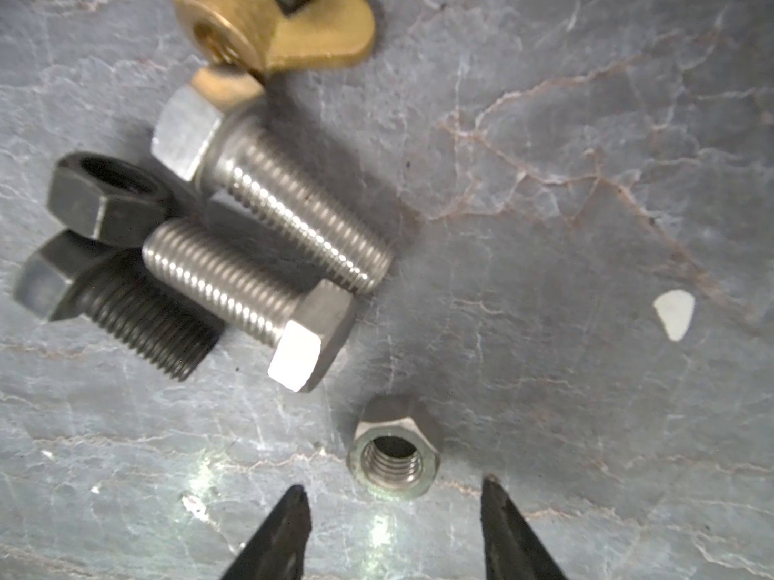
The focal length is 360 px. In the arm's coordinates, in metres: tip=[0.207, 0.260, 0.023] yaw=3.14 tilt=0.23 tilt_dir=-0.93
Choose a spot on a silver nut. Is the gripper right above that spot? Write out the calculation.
Silver nut: at (392, 448)
Spot straight below the gripper: (405, 496)
Gap right in the picture ≈ -0.004 m
Gap up in the picture ≈ 0.008 m
Picture right, in the arm's axes = (cos(yaw), sin(yaw)) = (cos(3.14), sin(3.14)) = (-1.000, 0.002)
Picture up, in the arm's axes = (-sin(yaw), cos(yaw)) = (-0.002, -1.000)
Move = gap right * picture right + gap up * picture up = -0.004 * (-1.000, 0.002) + 0.008 * (-0.002, -1.000) = (0.004, -0.008) m
Target = tip + move = (0.207, 0.260) + (0.004, -0.008) = (0.211, 0.252) m
Distance to move = sqrt(0.004^2 + (-0.008)^2) = 0.009 m
Lined up (within 0.02 m)? 0.009 < 0.02, so yes
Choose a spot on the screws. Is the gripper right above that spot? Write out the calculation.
Screws: at (228, 284)
Spot straight below the gripper: (405, 496)
Gap right in the picture ≈ -0.041 m
Gap up in the picture ≈ 0.056 m
Picture right, in the arm's axes = (cos(yaw), sin(yaw)) = (cos(3.14), sin(3.14)) = (-1.000, 0.002)
Picture up, in the arm's axes = (-sin(yaw), cos(yaw)) = (-0.002, -1.000)
Move = gap right * picture right + gap up * picture up = -0.041 * (-1.000, 0.002) + 0.056 * (-0.002, -1.000) = (0.041, -0.056) m
Target = tip + move = (0.207, 0.260) + (0.041, -0.056) = (0.248, 0.204) m
Distance to move = sqrt(0.041^2 + (-0.056)^2) = 0.069 m
Lined up (within 0.02 m)? 0.069 >= 0.02, so no
